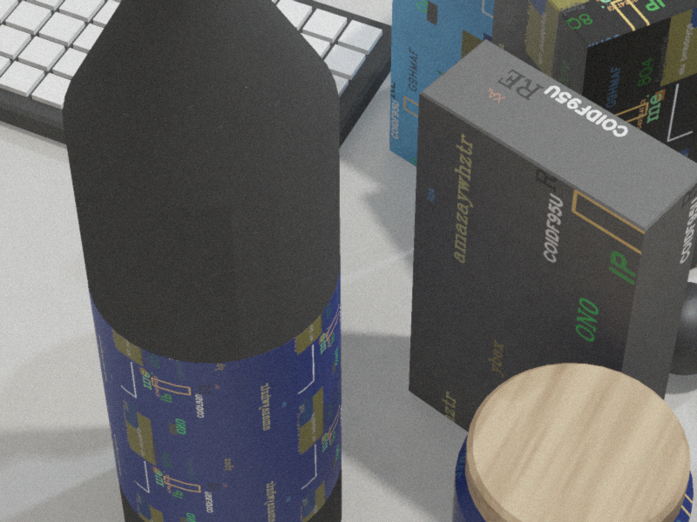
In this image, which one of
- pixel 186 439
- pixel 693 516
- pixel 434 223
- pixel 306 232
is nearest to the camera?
pixel 306 232

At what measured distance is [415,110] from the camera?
91.7cm

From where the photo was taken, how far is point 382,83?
0.977 m

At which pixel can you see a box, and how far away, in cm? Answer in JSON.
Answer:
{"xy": [540, 236], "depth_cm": 72.4}

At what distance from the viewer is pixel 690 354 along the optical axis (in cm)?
83.9

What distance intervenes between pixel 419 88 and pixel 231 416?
254 millimetres

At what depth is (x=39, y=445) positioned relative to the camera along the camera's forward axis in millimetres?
842

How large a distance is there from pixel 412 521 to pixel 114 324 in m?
0.191

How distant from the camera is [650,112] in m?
0.803

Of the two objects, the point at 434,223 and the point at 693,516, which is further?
the point at 693,516

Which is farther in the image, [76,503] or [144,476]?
[76,503]

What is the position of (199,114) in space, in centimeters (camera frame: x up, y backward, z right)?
(4.4, -60.4, -4.5)

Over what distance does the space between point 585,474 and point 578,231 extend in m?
0.086

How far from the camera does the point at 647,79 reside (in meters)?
0.787

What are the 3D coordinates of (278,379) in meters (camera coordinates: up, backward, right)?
(-0.041, -0.692, -0.024)

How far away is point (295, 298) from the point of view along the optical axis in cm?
66.7

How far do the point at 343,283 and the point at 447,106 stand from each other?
0.639ft

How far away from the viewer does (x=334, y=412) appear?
0.745m
